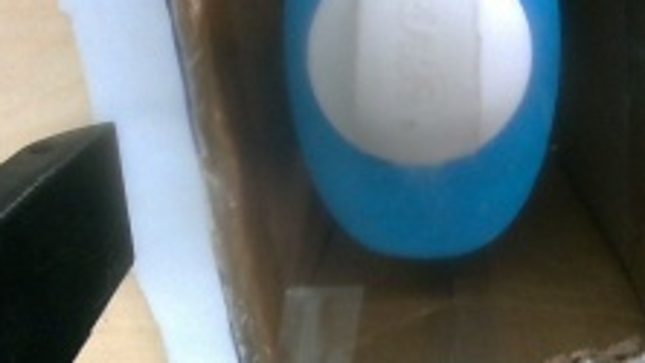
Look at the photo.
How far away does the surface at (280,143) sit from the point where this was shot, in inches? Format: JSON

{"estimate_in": 6.7}

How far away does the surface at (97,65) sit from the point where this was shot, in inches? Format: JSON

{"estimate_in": 12.4}

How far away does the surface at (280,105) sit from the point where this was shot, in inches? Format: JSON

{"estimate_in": 6.9}

